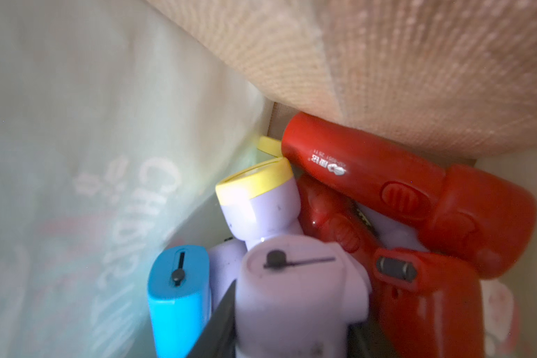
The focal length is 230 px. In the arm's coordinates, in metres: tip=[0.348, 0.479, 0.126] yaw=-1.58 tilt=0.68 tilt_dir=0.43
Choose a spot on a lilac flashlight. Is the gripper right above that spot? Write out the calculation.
Lilac flashlight: pixel (292, 287)
Going straight down, the gripper lands at: (292, 292)
Error right in the picture ≈ 0.010 m
Error up in the picture ≈ 0.013 m
Picture right, in the arm's axes = (cos(yaw), sin(yaw)) = (cos(-1.58), sin(-1.58)) = (-0.009, -1.000)
Picture up, in the arm's axes = (-sin(yaw), cos(yaw)) = (1.000, -0.009)
Move = error right × picture right + error up × picture up = 0.010 × (-0.009, -1.000) + 0.013 × (1.000, -0.009) = (0.013, -0.010) m
New position = tip + move = (0.348, 0.479) + (0.013, -0.010) = (0.361, 0.469) m
Distance to move = √(0.013² + (-0.010)²) = 0.016 m
Lined up (within 0.02 m)? 0.016 < 0.02, so yes
